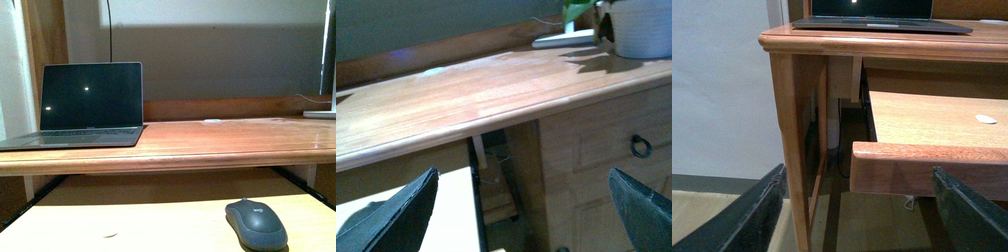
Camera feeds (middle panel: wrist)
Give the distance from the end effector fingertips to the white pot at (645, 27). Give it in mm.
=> 446
